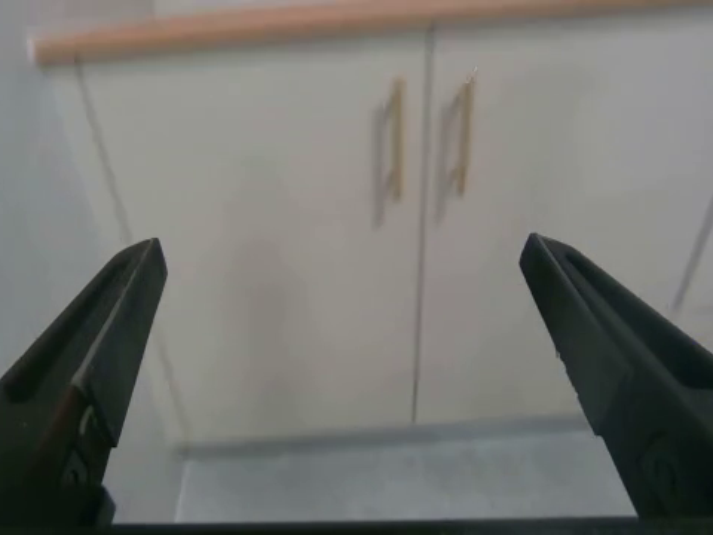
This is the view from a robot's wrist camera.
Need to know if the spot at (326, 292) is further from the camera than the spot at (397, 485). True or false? False
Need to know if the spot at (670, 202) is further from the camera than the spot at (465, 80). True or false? True
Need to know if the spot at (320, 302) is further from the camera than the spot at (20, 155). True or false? True
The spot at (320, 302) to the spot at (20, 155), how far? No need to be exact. 0.40 m
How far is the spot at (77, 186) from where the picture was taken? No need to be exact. 0.53 m
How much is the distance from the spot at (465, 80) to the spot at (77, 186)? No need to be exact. 0.45 m
